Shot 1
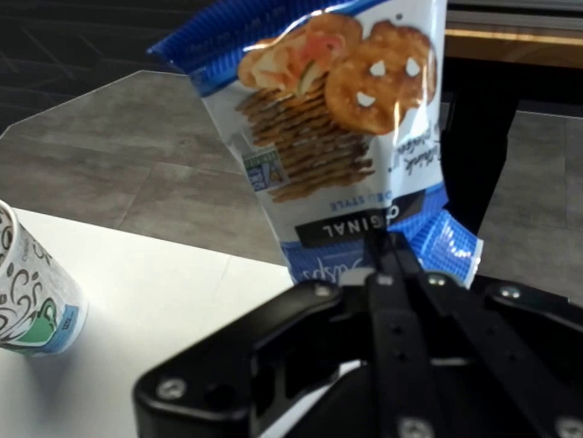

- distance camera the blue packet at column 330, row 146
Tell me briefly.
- 147 mm.
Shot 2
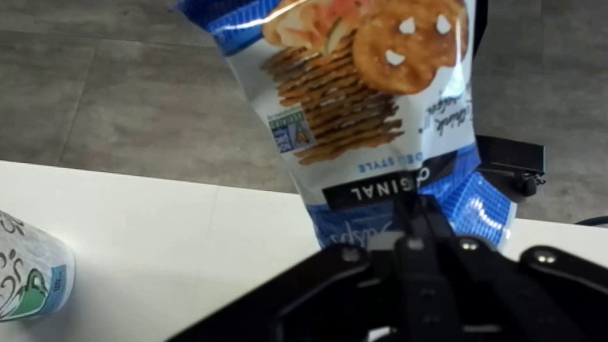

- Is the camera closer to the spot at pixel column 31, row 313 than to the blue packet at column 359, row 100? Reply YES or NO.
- NO
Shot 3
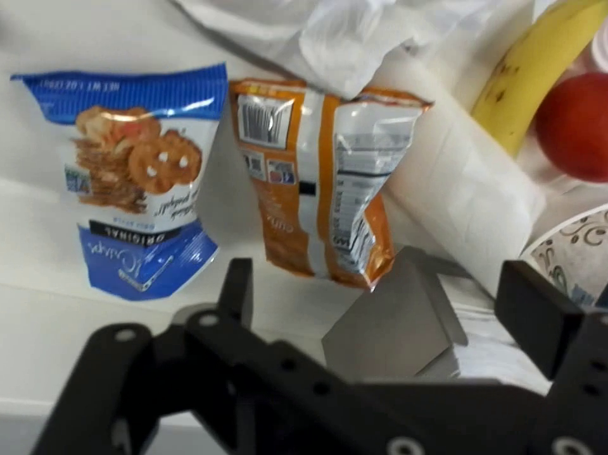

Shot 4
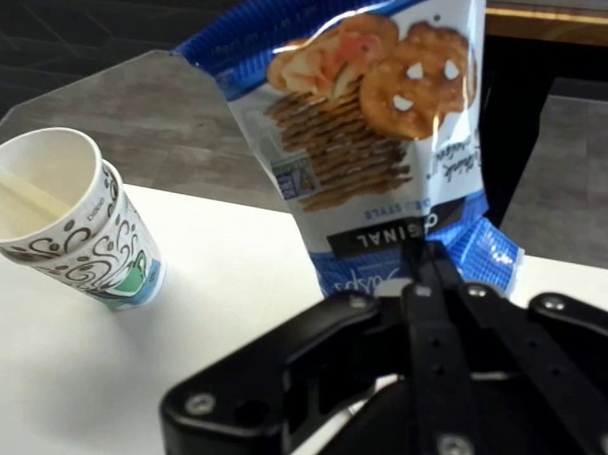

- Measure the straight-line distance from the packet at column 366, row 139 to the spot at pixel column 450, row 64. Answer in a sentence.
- I'd say 33 mm.
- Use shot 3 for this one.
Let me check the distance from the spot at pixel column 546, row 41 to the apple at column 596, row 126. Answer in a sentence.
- I get 71 mm.
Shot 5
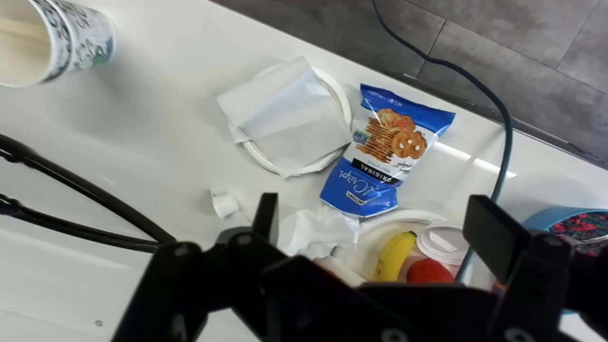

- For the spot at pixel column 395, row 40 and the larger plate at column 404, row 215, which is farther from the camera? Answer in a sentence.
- The spot at pixel column 395, row 40 is more distant.
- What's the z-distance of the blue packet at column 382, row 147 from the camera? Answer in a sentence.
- I'd say 444 mm.
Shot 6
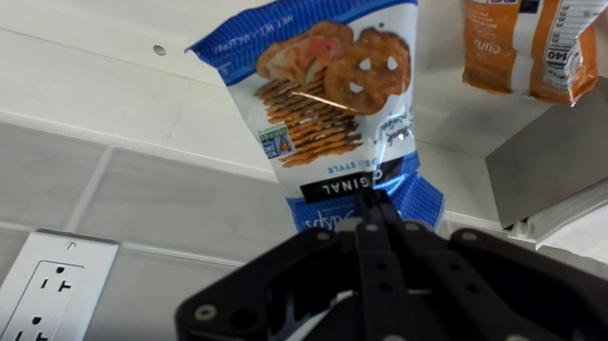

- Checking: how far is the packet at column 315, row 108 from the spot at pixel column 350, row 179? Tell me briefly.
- About 35 mm.
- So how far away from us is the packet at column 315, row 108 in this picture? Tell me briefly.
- 146 mm from the camera.
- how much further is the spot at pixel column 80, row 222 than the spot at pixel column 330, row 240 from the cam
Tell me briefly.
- by 308 mm
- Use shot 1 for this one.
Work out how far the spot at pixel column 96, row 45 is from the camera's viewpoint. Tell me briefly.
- Approximately 2118 mm.
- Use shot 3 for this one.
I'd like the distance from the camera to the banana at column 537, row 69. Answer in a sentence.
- It's 306 mm away.
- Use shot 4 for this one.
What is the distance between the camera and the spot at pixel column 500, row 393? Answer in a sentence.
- I'd say 89 mm.
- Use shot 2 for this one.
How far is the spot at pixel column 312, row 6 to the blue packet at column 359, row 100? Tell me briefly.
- Roughly 32 mm.
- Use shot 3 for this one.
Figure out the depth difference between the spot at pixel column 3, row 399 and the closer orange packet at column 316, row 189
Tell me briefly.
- 81 mm.
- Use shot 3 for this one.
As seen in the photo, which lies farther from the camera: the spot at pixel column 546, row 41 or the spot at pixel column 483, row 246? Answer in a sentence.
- The farther one is the spot at pixel column 483, row 246.
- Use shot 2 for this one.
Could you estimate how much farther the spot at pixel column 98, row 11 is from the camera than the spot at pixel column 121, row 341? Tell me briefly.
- 1230 mm, approximately.
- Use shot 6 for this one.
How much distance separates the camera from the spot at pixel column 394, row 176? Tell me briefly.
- Depth: 155 mm.
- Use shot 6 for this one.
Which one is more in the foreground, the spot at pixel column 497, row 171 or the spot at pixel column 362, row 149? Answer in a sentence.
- The spot at pixel column 362, row 149 is in front.
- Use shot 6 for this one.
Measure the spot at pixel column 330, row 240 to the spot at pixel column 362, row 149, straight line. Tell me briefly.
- roughly 50 mm
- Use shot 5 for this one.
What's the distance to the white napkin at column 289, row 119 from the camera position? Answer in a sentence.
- The depth is 458 mm.
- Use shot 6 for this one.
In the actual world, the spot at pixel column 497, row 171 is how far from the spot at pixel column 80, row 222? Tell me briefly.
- Estimated: 554 mm.
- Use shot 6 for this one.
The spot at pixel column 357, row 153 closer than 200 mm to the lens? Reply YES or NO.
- YES
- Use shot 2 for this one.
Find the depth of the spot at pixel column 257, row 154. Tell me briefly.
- Roughly 1340 mm.
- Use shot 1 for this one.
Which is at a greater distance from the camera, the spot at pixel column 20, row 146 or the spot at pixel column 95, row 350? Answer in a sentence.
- The more distant is the spot at pixel column 20, row 146.
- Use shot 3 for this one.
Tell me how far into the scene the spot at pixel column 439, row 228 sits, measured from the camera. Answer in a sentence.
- I'd estimate 363 mm.
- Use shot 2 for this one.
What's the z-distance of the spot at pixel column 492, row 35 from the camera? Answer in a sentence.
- The depth is 1444 mm.
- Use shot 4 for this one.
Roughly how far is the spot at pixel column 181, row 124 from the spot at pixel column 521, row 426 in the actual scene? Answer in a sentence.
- It's about 1781 mm.
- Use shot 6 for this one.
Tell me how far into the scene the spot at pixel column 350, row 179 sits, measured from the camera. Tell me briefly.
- Maybe 154 mm.
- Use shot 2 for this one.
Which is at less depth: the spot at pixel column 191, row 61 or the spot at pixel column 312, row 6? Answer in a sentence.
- It's the spot at pixel column 312, row 6.
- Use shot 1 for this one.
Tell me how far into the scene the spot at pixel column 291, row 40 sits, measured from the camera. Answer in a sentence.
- It's 135 mm away.
